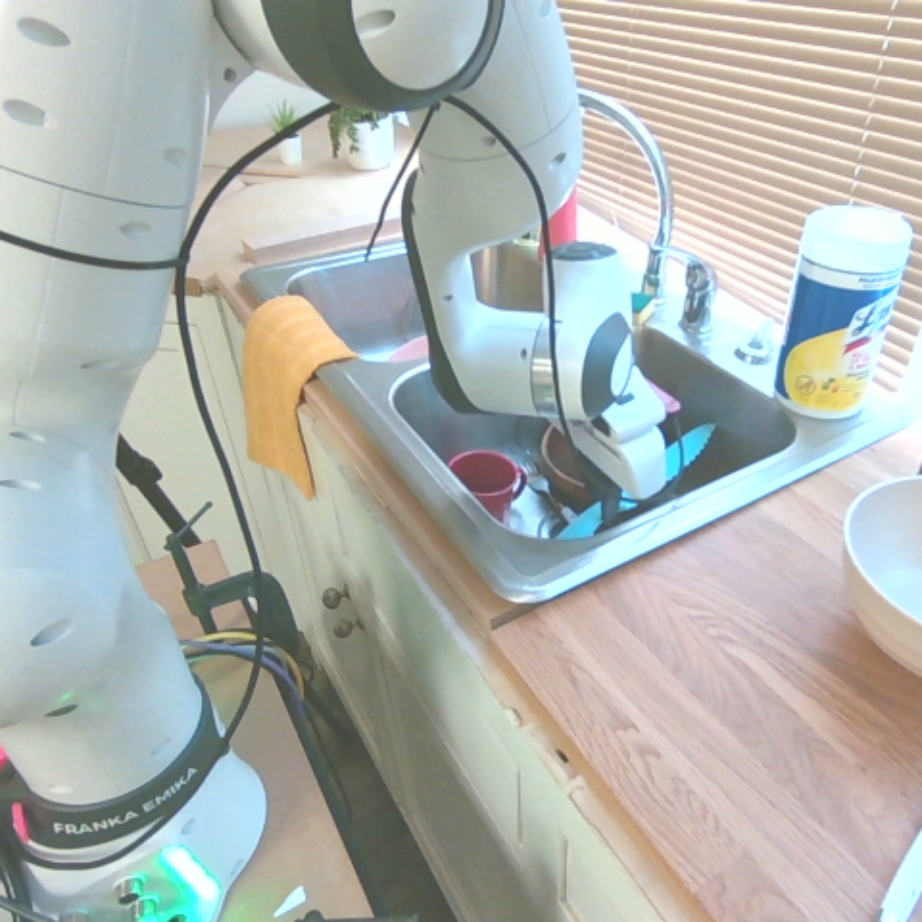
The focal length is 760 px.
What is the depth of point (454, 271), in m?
0.660
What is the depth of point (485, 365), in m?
0.683
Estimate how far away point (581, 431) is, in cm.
85.3
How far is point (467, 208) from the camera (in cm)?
51.7
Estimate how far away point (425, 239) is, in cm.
58.1
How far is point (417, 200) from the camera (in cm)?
53.4
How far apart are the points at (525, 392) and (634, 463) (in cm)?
15.5
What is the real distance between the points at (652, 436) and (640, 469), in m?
0.035
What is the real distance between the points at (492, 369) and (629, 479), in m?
0.204
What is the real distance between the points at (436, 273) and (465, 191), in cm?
14.3
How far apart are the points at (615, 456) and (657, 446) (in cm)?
5.1
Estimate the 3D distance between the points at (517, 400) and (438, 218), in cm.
19.4
